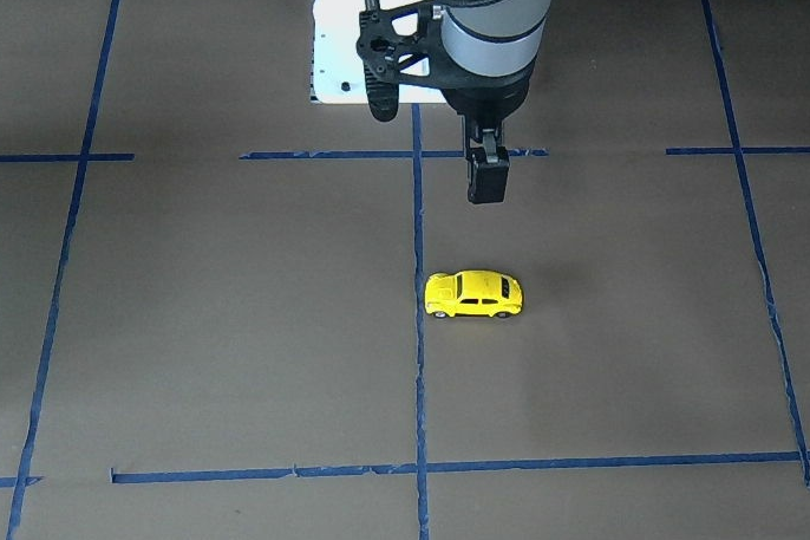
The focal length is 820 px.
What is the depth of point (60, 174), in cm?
96.1
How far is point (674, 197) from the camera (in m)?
0.984
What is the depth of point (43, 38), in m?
1.043
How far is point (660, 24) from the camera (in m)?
1.103
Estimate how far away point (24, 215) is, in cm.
93.4
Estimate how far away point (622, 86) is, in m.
1.061
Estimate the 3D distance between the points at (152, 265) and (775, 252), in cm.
71.8
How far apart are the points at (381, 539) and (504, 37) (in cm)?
47.9
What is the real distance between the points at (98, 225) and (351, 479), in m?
0.424
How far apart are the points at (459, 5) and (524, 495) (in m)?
0.468
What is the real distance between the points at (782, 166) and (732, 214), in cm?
10.5
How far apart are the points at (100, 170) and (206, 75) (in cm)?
18.2
